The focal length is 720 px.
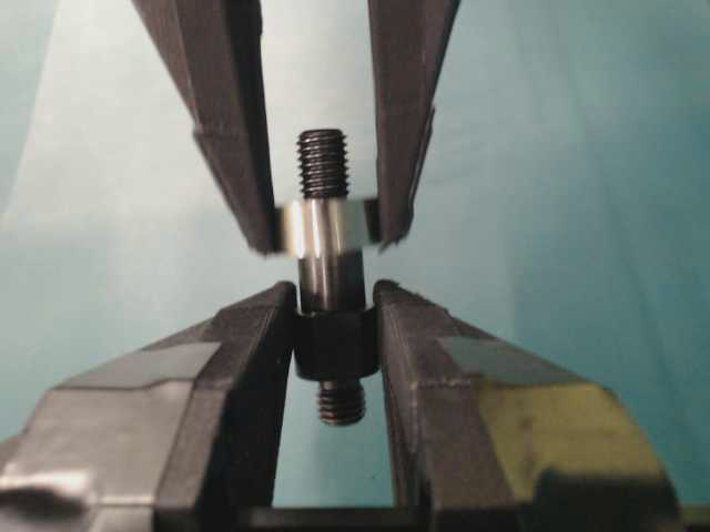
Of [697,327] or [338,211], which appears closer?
[338,211]

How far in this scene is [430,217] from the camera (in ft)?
0.881

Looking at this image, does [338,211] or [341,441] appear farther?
[341,441]

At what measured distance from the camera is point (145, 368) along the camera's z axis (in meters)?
0.085

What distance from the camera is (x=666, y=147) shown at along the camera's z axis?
0.268 m

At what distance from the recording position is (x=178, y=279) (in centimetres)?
27.1

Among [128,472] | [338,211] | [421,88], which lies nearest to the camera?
[128,472]

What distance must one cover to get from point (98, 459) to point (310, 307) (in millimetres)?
91

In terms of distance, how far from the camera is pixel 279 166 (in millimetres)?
294

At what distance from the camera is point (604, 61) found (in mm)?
295

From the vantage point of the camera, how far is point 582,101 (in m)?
0.286

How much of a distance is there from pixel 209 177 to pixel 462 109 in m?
0.107

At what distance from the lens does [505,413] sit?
2.87 inches

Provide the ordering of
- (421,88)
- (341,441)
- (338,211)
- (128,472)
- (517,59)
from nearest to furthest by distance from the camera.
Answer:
(128,472) → (421,88) → (338,211) → (341,441) → (517,59)

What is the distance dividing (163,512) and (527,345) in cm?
18.9

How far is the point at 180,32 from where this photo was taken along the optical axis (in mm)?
122

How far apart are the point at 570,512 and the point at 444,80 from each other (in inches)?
10.37

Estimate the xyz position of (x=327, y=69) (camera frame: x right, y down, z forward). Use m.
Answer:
(-0.010, -0.092, 0.319)

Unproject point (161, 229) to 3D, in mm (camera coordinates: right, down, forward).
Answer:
(-75, -18, 285)

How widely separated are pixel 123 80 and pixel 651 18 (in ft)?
0.773

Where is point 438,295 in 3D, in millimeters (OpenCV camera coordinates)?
(31, 7, 251)

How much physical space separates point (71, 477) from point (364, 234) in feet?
0.320

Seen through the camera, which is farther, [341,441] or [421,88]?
[341,441]
